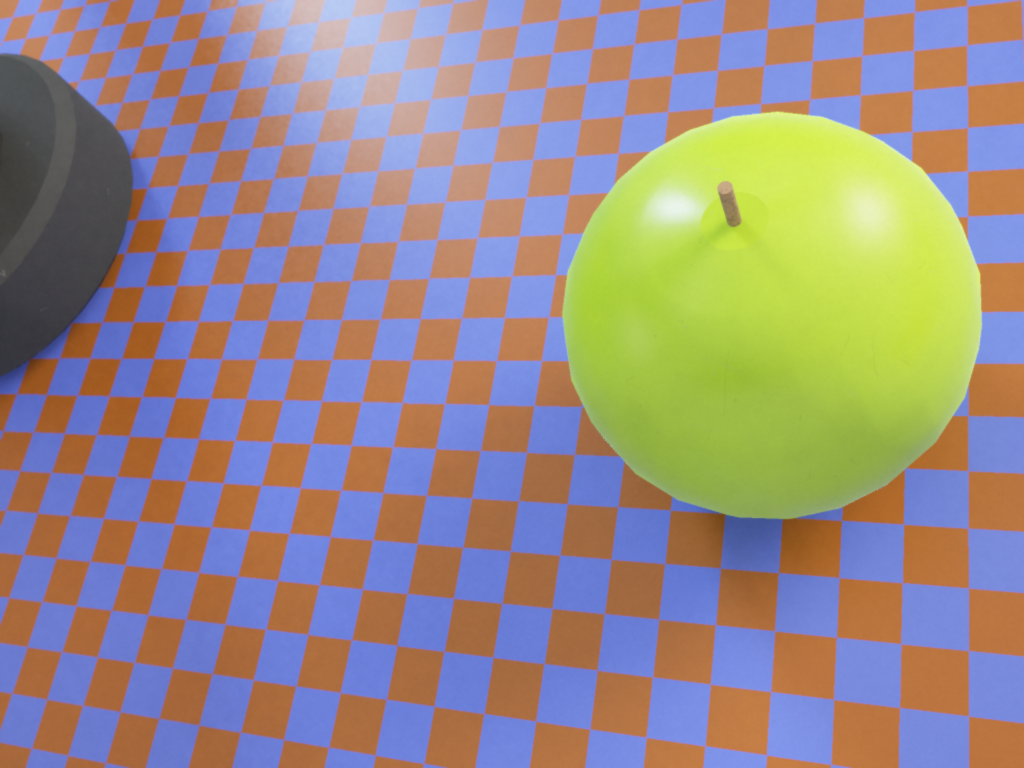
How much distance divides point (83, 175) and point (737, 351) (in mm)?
232

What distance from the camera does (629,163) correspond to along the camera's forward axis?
0.915 ft

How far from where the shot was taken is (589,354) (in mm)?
191

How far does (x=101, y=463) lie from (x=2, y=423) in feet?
0.151

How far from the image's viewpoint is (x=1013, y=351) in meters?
0.223

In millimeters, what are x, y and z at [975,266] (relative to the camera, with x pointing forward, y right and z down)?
(187, 85, -21)

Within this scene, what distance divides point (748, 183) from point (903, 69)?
0.112 m

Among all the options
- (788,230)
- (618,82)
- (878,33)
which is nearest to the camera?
(788,230)

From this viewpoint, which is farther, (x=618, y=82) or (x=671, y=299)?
(x=618, y=82)

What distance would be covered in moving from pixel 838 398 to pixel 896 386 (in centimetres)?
1.1

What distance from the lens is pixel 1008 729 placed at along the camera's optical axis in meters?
0.195

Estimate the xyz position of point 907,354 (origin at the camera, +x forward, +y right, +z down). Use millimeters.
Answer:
(170, 66, -5)

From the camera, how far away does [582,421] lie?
0.252 meters

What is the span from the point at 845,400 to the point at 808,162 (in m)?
0.042

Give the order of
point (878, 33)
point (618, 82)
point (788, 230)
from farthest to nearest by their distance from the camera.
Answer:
point (618, 82) → point (878, 33) → point (788, 230)

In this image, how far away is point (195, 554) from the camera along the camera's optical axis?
27.6cm

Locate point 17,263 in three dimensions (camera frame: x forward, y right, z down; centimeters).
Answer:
(30.1, -14.6, -3.5)

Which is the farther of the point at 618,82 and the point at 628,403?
the point at 618,82

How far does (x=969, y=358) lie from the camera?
0.599ft

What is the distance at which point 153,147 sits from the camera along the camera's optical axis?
1.147ft

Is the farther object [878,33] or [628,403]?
[878,33]

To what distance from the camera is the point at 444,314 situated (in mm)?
280

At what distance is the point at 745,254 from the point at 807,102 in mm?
115
